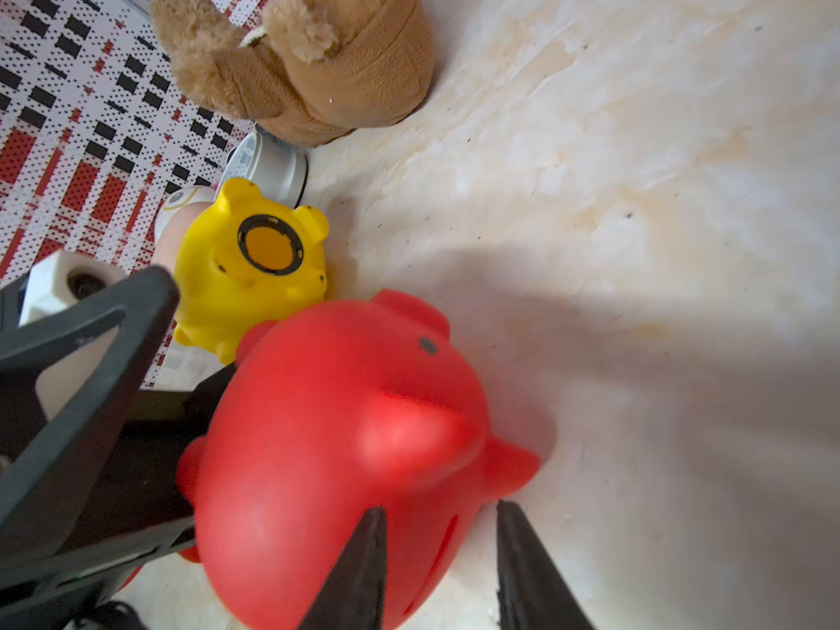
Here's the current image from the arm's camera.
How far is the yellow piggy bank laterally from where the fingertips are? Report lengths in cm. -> The lateral move that lines the hand up with the yellow piggy bank is 12.3 centimeters to the left.
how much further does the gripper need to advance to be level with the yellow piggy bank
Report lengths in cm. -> The along-axis distance from the fingertips to the yellow piggy bank works out to 17.0 centimeters.
